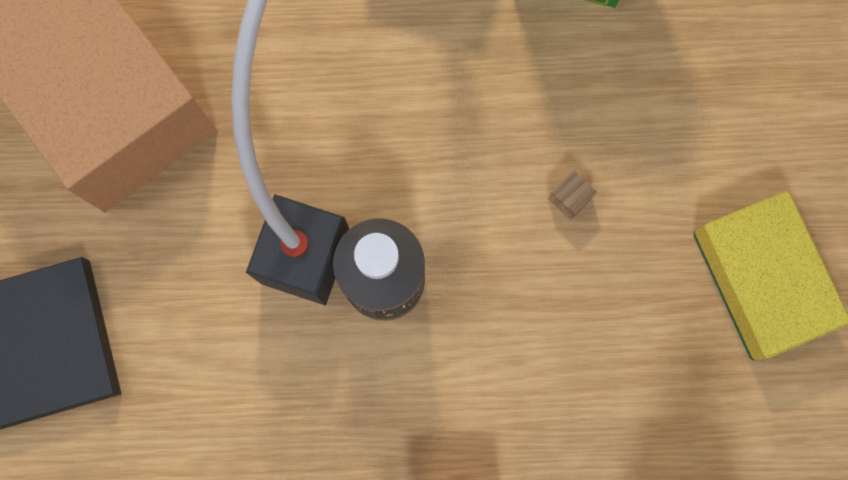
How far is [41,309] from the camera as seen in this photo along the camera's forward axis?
79.7 cm

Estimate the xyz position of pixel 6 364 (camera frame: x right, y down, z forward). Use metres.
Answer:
(-0.328, 0.098, 0.790)

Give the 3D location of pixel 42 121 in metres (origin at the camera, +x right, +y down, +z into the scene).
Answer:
(-0.285, -0.088, 0.751)

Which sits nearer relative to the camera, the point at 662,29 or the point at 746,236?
the point at 746,236

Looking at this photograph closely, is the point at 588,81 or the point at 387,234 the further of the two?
the point at 588,81

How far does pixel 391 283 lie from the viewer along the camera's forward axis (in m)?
0.707

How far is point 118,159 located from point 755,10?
21.32 inches

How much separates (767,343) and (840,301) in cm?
6.7

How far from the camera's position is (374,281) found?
27.68 inches

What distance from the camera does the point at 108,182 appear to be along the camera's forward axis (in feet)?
2.566

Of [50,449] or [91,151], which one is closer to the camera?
[91,151]

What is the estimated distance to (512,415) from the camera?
80.4cm

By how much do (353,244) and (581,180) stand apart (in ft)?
0.680

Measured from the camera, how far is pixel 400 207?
832 mm

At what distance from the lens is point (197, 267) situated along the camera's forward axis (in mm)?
824

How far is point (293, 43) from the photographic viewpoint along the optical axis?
85.6cm

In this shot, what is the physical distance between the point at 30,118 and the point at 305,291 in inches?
9.57
